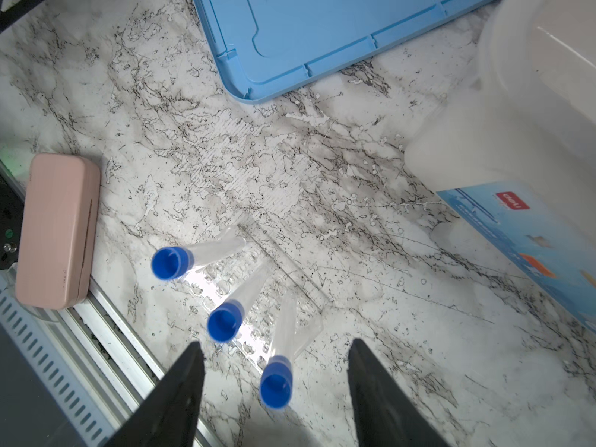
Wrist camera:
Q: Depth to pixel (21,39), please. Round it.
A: 11 in
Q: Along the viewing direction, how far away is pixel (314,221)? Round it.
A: 11 in
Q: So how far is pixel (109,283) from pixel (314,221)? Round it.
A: 10 in
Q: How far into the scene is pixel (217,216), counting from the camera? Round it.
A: 11 in
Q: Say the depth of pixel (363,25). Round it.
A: 11 in
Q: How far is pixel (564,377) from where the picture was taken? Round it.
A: 11 in
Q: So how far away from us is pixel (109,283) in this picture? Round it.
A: 11 in
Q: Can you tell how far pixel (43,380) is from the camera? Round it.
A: 11 in
